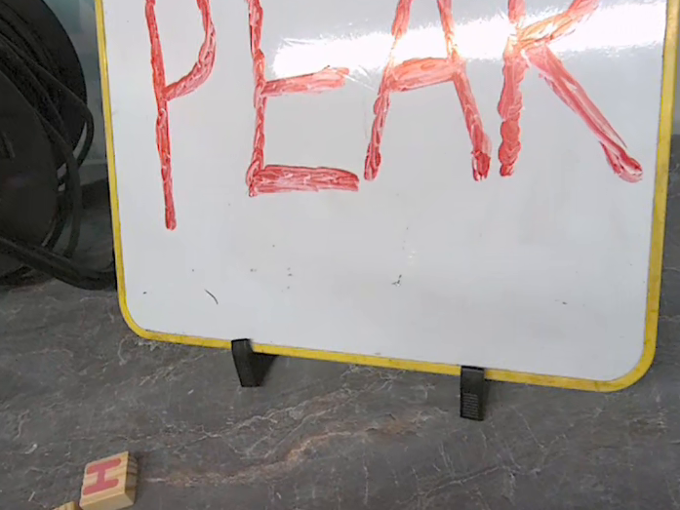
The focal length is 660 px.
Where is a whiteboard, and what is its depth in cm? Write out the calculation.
Location: (450, 240)
Endpoints: (101, 43), (672, 82)
Size in the image = √((672 − 101)² + (82 − 43)²) = 572 px
Real size ≈ 34.9 cm
Depth = focal length × real size ÷ size in the image = 660 × 34.9 ÷ 572 = 40.3 cm
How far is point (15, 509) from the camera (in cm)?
43.7
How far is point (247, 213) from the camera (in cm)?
42.6
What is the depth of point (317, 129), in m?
0.396
